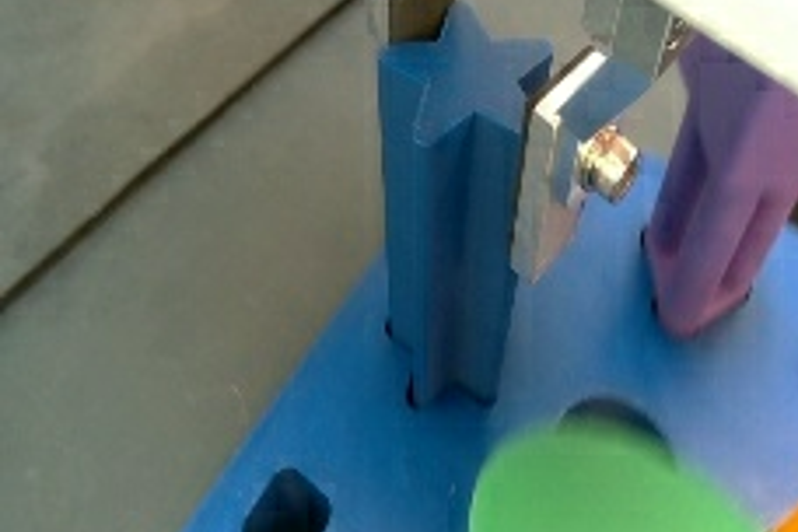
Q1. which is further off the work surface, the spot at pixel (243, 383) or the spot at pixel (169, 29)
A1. The spot at pixel (169, 29).

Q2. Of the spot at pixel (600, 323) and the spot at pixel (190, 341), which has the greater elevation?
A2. The spot at pixel (600, 323).

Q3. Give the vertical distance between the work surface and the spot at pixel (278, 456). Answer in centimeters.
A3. 4.9 centimetres.

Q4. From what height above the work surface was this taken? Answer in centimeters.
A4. 21.7 centimetres.

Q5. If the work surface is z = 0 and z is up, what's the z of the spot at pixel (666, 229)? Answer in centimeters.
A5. 6.7 centimetres.

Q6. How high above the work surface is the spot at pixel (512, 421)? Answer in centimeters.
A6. 5.0 centimetres.

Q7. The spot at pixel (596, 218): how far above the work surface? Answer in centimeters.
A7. 5.0 centimetres.

